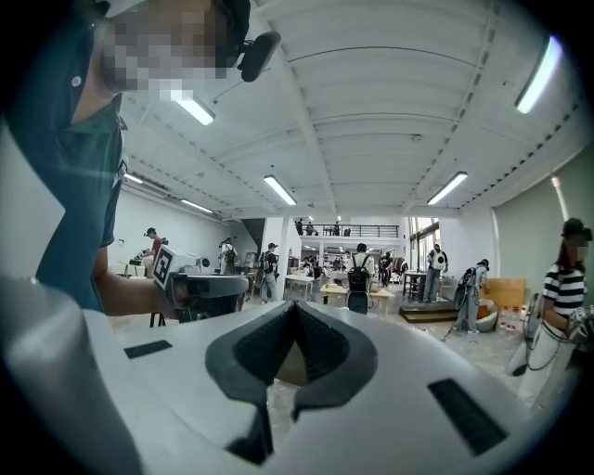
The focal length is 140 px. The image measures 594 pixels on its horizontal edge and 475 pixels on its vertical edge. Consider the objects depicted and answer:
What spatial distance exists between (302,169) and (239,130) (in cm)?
123.2

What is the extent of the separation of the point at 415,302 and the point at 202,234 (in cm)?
736.9

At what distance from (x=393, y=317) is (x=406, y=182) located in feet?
10.304

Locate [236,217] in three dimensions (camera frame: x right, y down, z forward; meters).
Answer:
(-2.284, -0.568, 4.816)

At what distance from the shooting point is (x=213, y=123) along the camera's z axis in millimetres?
1383

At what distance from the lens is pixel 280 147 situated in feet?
6.188

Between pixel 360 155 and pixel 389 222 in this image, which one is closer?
pixel 360 155

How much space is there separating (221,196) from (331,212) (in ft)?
10.918

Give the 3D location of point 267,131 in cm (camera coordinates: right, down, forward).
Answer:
(-40.7, -134.5, 157.2)

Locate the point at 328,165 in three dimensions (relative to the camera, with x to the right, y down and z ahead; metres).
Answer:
(0.504, -1.156, 2.214)

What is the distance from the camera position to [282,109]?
1243 mm

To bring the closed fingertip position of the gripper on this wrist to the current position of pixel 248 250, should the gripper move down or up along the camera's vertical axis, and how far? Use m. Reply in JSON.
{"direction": "down", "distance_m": 0.658}

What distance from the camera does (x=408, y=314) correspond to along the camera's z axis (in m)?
2.624

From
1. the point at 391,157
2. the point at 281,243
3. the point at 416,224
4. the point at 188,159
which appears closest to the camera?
the point at 391,157

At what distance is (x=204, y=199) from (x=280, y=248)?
9.550 ft

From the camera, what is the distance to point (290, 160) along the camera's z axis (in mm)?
2188

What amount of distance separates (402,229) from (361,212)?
135.14 inches

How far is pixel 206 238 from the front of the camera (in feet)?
15.568

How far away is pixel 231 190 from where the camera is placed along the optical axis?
3438 millimetres

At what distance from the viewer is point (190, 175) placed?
2642 millimetres

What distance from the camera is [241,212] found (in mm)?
4859

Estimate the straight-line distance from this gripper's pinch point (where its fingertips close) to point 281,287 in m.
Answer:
4.089

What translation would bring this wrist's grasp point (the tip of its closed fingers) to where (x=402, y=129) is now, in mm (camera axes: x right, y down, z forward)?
(1267, -1314, 1106)

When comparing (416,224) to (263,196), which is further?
(416,224)

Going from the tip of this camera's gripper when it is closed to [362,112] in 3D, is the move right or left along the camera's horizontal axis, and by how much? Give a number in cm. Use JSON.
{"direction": "right", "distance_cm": 70.9}

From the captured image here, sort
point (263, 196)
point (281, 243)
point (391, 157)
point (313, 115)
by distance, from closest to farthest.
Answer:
point (313, 115), point (391, 157), point (263, 196), point (281, 243)

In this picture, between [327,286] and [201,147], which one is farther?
[327,286]
